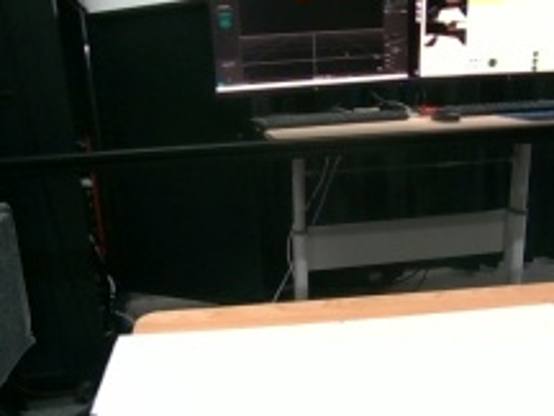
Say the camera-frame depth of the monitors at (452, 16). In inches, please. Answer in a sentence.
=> In this image, the depth of the monitors at (452, 16) is roughly 72.8 inches.
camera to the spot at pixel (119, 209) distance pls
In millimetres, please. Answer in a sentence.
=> The distance between the lens and the spot at pixel (119, 209) is 2281 millimetres.
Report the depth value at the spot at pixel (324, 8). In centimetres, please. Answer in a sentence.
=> The distance from the camera to the spot at pixel (324, 8) is 178.5 centimetres.
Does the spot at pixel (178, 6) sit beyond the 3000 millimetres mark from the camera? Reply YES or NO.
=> NO
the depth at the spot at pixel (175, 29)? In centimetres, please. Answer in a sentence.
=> The spot at pixel (175, 29) appears at a camera distance of 195.6 centimetres.
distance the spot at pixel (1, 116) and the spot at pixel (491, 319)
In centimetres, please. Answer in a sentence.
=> Going straight from the spot at pixel (1, 116) to the spot at pixel (491, 319) covers 137.6 centimetres.
